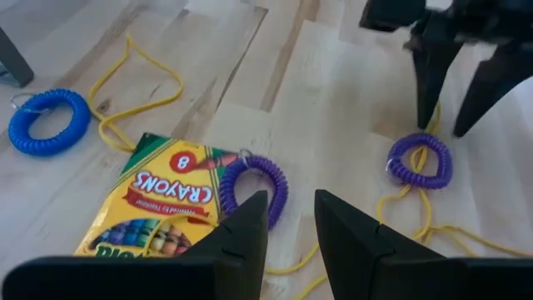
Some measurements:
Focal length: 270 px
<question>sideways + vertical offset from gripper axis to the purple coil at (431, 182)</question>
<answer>0.113 meters to the right / 0.035 meters down</answer>
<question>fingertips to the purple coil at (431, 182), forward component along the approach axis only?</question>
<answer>roughly 0.086 meters</answer>
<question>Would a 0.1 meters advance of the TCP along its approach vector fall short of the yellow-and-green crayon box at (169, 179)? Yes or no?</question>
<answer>no</answer>
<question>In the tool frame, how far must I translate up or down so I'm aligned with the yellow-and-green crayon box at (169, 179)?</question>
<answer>0.021 meters down</answer>
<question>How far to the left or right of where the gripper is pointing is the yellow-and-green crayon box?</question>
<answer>0.075 meters to the left</answer>
